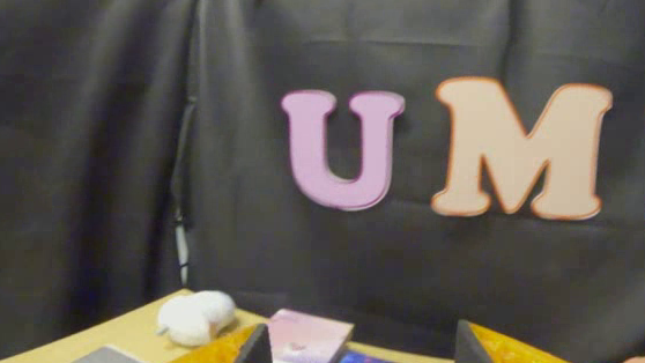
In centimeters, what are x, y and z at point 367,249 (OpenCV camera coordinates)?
(9.8, 17.5, 83.6)

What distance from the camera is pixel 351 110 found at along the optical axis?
800 mm

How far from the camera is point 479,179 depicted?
2.250ft

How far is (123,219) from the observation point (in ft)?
2.992

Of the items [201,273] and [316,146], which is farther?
[201,273]

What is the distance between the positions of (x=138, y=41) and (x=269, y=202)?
62.2cm

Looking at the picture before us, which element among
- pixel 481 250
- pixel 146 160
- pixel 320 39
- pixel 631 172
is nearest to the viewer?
pixel 631 172

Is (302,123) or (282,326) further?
(302,123)

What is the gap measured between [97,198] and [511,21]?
1039 mm

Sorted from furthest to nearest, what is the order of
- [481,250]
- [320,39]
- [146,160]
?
[146,160] > [320,39] > [481,250]

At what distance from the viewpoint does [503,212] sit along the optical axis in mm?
669

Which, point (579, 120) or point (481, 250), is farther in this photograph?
point (481, 250)

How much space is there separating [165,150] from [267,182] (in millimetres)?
331

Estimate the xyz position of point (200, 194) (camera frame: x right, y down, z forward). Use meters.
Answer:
(-0.345, 0.042, 1.030)

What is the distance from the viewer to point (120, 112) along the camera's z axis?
878mm

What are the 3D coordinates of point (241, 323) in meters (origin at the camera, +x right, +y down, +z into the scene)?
(-0.196, 0.369, 0.803)

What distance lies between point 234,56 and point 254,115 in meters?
0.199

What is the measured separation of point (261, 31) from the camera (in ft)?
2.953

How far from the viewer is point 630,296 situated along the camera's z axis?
54.6 cm

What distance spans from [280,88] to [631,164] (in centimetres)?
79.6

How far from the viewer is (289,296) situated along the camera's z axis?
3.181 feet

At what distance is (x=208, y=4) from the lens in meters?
0.976

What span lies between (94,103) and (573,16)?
1082 mm
